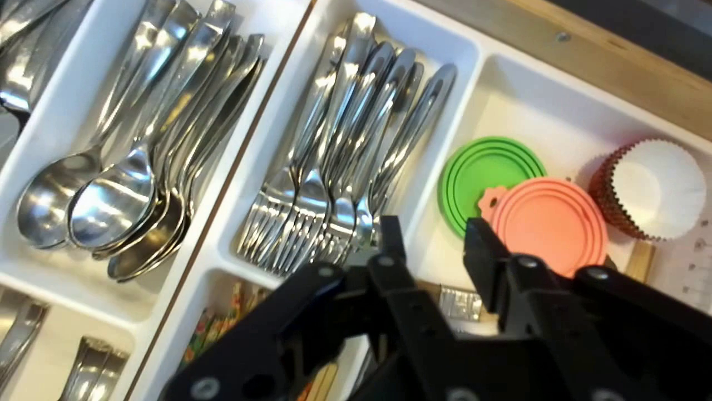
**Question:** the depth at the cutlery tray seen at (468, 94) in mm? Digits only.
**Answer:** 300

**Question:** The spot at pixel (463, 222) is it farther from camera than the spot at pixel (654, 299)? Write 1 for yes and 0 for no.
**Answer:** 1

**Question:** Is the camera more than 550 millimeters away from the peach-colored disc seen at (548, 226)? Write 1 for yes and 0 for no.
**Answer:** 0

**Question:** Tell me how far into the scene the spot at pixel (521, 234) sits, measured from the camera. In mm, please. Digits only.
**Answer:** 309

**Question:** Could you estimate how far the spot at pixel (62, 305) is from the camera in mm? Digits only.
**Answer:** 262

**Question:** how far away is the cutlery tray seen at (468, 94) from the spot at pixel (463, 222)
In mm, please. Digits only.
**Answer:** 96

